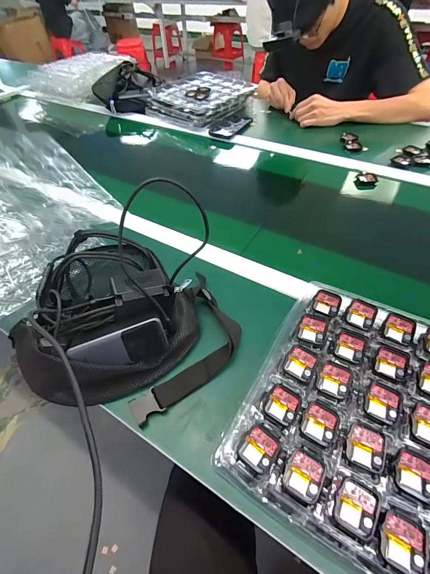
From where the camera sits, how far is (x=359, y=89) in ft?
3.305

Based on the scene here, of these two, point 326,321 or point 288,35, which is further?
point 288,35

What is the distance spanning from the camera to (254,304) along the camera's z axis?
0.512m

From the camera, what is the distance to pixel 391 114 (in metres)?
0.876

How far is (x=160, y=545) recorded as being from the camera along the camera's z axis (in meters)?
0.492

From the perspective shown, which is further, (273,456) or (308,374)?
(308,374)

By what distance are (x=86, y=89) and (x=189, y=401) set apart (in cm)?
119.5

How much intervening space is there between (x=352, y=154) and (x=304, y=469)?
0.786 metres

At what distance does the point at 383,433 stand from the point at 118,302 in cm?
36.3

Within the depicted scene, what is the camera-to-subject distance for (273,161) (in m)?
1.223

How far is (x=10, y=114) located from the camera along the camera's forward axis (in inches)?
55.03

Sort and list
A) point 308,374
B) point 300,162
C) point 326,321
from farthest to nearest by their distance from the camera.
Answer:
point 300,162
point 326,321
point 308,374

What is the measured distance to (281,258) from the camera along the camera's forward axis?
0.581m

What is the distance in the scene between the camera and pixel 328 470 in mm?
313

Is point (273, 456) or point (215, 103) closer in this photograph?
point (273, 456)

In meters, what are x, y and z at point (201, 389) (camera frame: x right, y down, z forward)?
(-0.018, 0.142, 0.412)

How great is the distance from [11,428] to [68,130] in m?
1.194

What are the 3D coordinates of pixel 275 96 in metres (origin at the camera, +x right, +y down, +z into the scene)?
(0.197, -0.617, 0.958)

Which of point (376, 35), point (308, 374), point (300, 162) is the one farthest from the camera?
point (300, 162)

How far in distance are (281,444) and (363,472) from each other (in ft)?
0.277

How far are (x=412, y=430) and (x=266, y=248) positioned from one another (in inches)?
14.33

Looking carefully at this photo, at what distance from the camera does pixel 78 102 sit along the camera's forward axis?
1.107m

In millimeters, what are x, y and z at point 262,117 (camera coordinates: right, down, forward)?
(167, -600, 1046)
